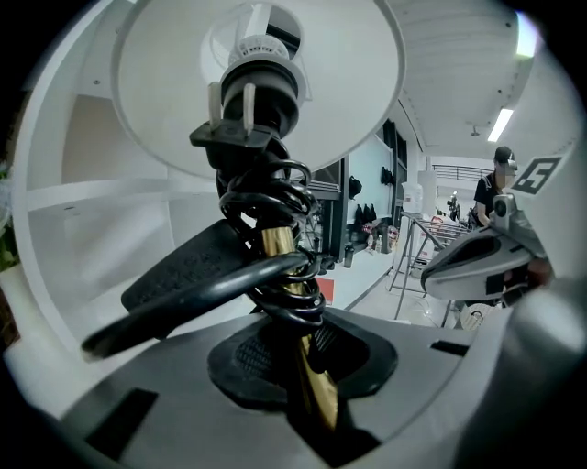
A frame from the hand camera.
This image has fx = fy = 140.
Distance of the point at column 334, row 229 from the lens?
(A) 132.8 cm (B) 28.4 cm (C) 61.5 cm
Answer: A
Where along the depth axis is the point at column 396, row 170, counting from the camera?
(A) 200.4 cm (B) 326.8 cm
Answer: A
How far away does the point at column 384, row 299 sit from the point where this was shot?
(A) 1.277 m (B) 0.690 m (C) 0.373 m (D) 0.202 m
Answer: A
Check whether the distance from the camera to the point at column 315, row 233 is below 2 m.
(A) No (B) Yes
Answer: B
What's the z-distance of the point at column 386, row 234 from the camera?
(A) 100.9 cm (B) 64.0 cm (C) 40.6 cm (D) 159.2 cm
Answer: D
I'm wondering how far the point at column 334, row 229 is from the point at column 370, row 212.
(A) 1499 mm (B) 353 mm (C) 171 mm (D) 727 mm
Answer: D
